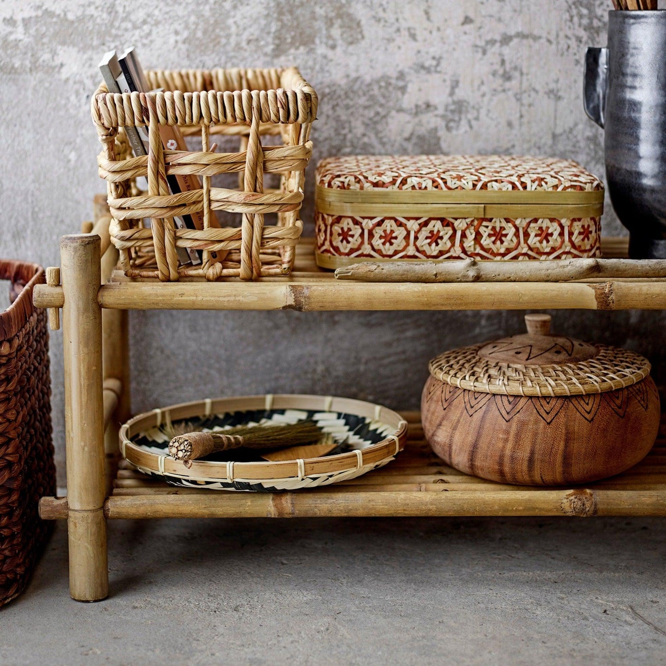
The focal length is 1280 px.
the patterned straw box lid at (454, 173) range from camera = 140.6cm.
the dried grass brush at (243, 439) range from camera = 146.2cm.
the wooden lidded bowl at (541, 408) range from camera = 137.7cm.
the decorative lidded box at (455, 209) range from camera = 138.7cm.
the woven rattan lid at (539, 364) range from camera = 142.2cm.
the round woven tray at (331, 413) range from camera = 160.9cm.
